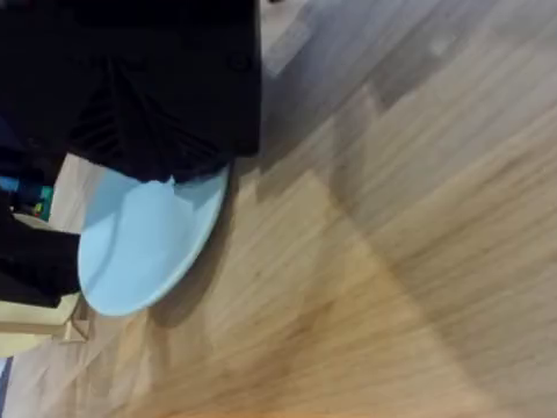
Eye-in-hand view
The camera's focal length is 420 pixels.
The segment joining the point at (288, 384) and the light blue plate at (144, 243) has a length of 4.1 in.
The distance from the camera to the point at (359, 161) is 4.8 in.
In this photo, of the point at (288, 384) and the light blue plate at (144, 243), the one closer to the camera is the point at (288, 384).
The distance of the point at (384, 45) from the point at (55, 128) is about 4.6 in.
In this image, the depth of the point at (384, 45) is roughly 4.8 in.
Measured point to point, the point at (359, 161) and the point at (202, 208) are 3.4 in apart.
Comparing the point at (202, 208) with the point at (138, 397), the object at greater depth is the point at (138, 397).
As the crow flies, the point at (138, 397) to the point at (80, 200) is 13.9 in.
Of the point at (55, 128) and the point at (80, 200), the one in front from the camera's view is the point at (55, 128).
